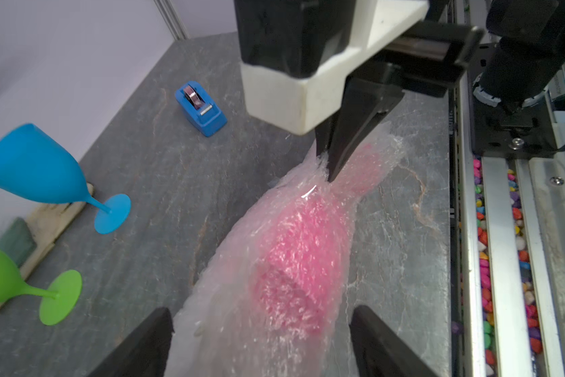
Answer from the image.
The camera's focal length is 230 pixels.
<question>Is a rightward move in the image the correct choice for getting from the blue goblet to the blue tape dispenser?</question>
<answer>yes</answer>
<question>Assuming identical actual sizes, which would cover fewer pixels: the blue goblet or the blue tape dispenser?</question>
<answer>the blue tape dispenser</answer>
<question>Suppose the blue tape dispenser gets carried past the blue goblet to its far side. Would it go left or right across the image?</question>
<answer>left</answer>
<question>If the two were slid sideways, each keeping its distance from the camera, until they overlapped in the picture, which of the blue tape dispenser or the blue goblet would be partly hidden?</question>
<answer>the blue tape dispenser</answer>
